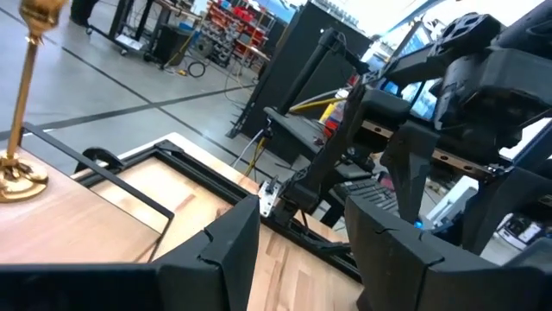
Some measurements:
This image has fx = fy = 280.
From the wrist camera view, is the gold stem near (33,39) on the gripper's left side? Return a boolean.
true
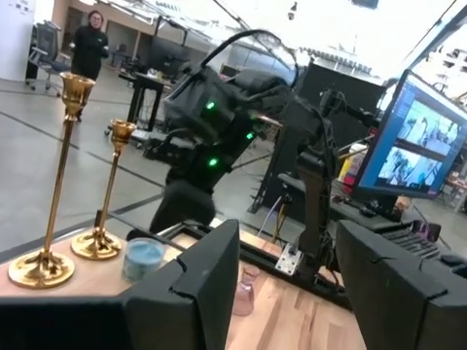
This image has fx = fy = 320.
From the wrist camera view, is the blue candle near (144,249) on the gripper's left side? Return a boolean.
true
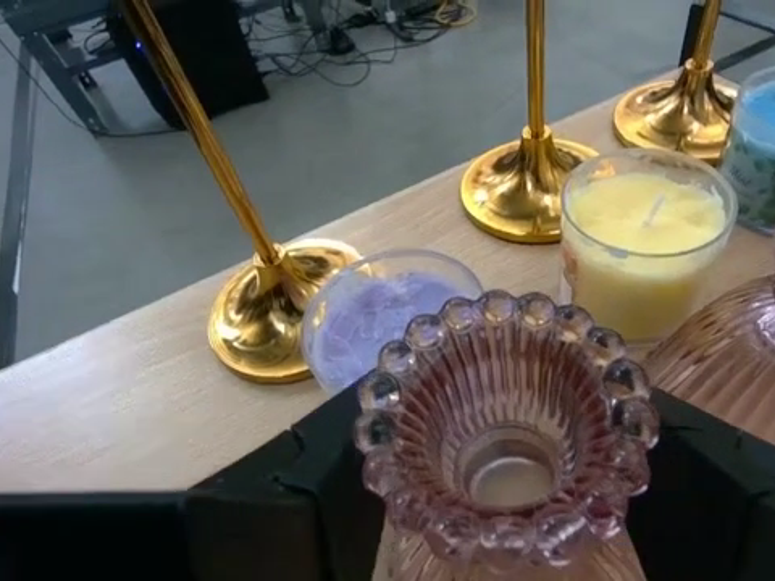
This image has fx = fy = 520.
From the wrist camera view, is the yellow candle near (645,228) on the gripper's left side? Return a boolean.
false
